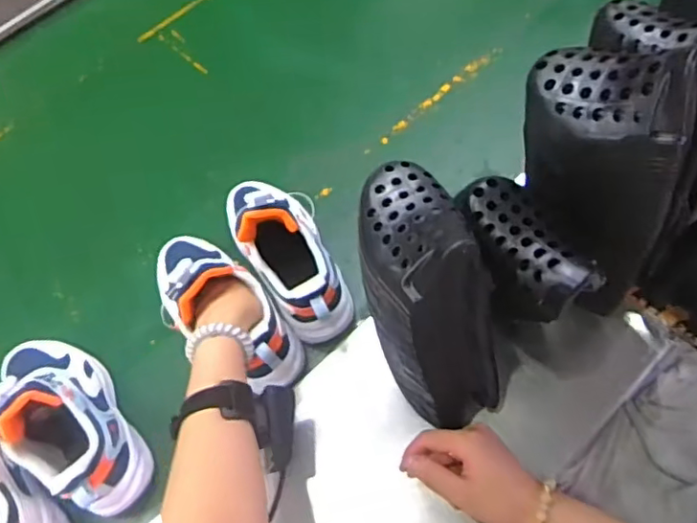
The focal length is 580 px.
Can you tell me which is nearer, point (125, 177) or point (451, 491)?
point (451, 491)

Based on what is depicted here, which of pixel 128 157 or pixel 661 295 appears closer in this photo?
pixel 661 295

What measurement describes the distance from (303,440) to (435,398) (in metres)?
0.15

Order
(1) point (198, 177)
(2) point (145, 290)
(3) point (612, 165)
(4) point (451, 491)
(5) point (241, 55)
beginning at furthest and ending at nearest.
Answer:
1. (5) point (241, 55)
2. (1) point (198, 177)
3. (2) point (145, 290)
4. (4) point (451, 491)
5. (3) point (612, 165)

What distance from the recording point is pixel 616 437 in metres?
0.94

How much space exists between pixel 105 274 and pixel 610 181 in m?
0.59

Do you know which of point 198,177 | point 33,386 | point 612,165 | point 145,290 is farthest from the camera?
point 198,177

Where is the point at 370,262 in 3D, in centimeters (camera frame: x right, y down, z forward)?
(1.7, 0.1, 43.5)

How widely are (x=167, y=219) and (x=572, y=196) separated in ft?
1.66

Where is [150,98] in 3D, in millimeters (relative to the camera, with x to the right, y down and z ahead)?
(-291, -241, 881)

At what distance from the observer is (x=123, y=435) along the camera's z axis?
0.58m

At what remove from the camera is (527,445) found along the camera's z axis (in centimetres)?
52.4

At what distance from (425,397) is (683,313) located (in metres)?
0.26

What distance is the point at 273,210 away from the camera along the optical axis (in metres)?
0.59

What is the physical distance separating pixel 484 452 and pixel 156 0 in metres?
0.90

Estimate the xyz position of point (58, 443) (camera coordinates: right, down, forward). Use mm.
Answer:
(-293, 185, 610)

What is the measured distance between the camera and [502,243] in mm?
428

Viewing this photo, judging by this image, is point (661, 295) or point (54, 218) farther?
point (54, 218)

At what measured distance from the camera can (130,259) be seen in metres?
0.75

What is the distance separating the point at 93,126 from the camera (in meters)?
0.87

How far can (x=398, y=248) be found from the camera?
412 mm

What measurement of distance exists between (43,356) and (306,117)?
44.4cm

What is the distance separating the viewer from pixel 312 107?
837mm
